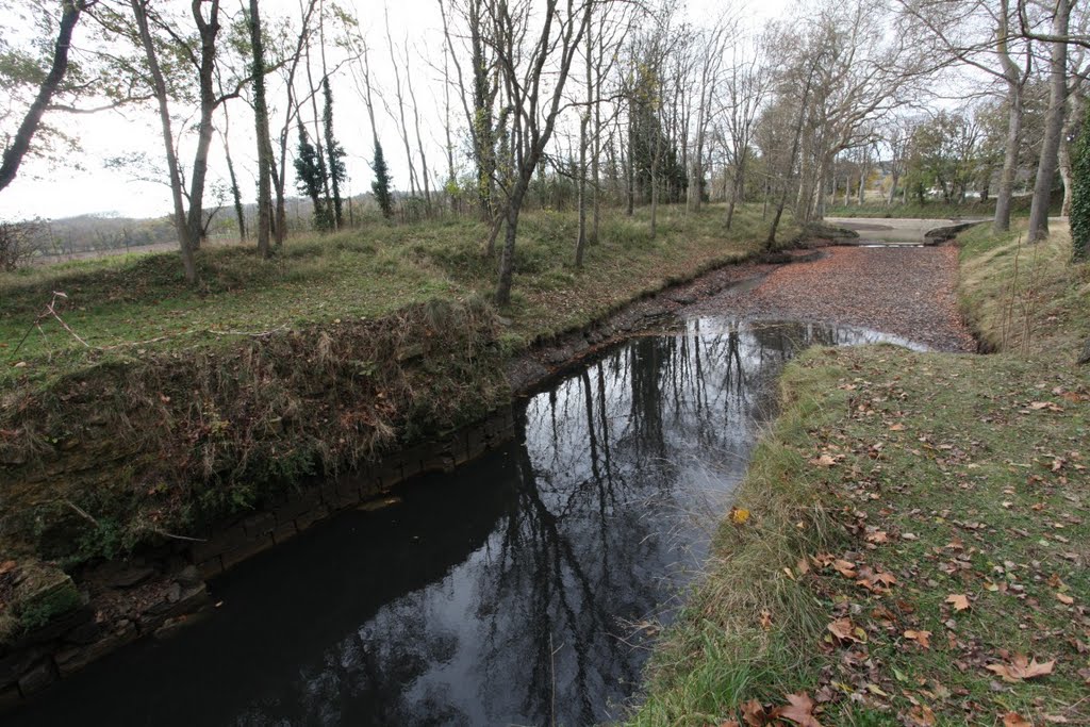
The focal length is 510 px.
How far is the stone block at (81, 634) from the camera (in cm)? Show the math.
Endpoints: (66, 640), (100, 628)
Physical size ≈ 32.1 cm
Apparent size = sqrt((100 - 66)^2 + (640 - 628)^2) = 36 px
Distance = focal length * physical size / apparent size = 510 * 32.1 / 36 = 454.8 cm
